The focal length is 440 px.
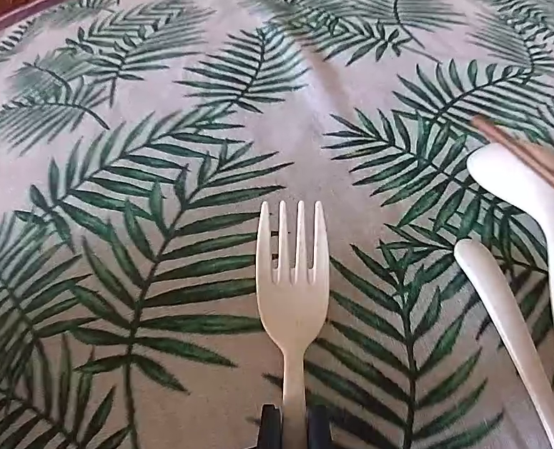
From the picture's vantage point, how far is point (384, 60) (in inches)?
10.37

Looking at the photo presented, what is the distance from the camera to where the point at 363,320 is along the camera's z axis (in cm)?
15.0

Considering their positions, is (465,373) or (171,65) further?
(171,65)

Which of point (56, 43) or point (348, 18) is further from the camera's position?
point (56, 43)

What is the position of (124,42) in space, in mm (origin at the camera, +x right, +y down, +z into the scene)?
(-121, -151, 319)

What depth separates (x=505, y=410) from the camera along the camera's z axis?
0.405 feet

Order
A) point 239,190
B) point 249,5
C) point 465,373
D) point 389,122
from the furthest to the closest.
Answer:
point 249,5
point 389,122
point 239,190
point 465,373

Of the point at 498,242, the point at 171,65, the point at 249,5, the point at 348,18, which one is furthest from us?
the point at 249,5

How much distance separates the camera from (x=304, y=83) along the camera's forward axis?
24.8 cm

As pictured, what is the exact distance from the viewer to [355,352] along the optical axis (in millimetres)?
143

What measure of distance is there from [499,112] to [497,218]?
0.087 meters

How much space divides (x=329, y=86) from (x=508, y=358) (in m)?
0.175

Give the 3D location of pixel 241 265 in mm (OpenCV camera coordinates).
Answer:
(-14, 16, 169)

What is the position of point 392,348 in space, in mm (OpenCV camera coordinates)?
(40, 42, 142)

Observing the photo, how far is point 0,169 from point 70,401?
0.169 meters

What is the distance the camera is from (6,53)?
1.200 feet

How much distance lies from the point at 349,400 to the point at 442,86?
195 millimetres

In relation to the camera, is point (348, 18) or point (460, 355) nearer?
point (460, 355)

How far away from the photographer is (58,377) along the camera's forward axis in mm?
145

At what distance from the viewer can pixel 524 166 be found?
0.531 ft

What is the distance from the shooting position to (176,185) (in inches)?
7.88

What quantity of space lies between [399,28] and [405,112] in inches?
4.51

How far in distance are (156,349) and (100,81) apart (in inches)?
8.41
